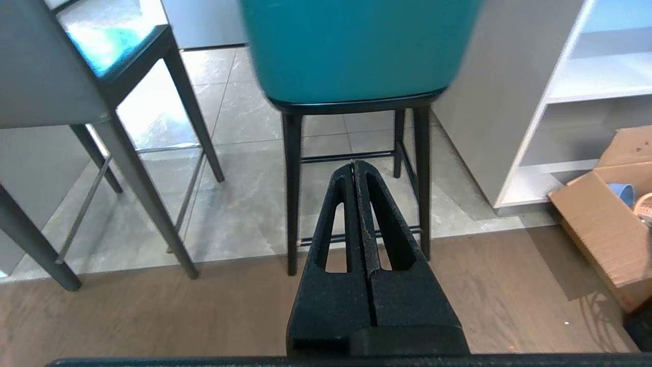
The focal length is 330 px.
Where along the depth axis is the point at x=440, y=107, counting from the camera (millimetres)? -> Depth: 1274 mm.
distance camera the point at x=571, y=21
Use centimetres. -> Its depth is about 61.0 cm.
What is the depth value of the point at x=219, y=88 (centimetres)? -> 176.6 cm.
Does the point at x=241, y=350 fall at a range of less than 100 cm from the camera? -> Yes
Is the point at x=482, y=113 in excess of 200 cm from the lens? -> No
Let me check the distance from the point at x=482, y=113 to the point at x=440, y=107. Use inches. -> I'd say 12.5 in.
